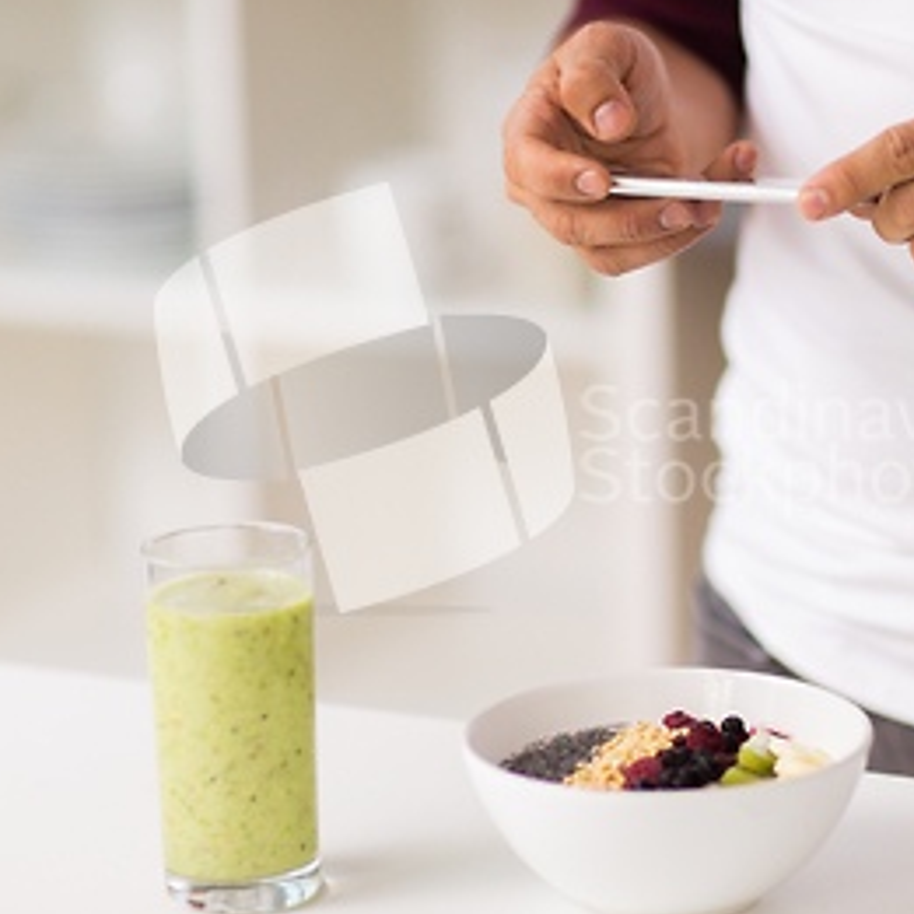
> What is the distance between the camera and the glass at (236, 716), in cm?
111.6 cm
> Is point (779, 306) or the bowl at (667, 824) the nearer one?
the bowl at (667, 824)
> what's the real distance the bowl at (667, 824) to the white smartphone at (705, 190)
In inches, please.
11.5 in
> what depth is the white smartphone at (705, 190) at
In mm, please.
1194 mm
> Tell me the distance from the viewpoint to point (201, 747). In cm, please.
111.9 cm
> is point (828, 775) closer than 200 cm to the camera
yes
